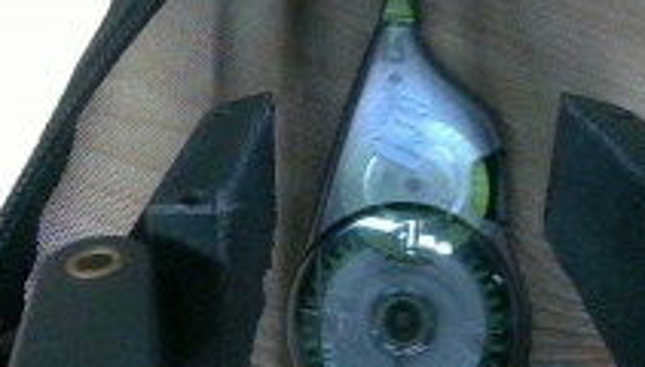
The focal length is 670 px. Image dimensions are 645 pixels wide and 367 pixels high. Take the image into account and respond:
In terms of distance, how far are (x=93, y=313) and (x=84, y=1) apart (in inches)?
5.16

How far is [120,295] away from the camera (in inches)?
2.55

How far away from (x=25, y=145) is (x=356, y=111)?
85 millimetres

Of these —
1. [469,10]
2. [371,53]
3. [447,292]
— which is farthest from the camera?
[469,10]

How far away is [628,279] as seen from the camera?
0.258 feet

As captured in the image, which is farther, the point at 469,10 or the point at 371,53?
the point at 469,10

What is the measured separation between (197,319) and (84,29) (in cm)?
11.8

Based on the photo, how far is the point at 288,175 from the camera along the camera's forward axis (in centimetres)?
15.8

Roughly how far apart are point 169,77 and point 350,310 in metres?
0.081

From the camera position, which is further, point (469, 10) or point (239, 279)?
point (469, 10)

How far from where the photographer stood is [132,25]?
0.090m

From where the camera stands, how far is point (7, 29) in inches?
6.75

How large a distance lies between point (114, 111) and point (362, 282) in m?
0.083

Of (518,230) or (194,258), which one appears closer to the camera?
(194,258)

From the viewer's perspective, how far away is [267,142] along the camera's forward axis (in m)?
0.097

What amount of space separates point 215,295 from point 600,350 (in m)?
0.102

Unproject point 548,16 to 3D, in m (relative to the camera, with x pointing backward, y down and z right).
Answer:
(-0.161, -0.042, 0.057)

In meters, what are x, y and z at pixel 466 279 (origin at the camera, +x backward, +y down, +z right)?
(-0.114, 0.016, 0.024)

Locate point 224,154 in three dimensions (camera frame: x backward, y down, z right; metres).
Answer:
(-0.085, -0.004, -0.012)

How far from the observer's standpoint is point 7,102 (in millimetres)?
167

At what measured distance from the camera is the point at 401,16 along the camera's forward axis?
0.486 ft

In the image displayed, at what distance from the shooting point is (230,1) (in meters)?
0.168

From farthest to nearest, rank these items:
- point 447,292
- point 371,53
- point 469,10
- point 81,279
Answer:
point 469,10 → point 371,53 → point 447,292 → point 81,279
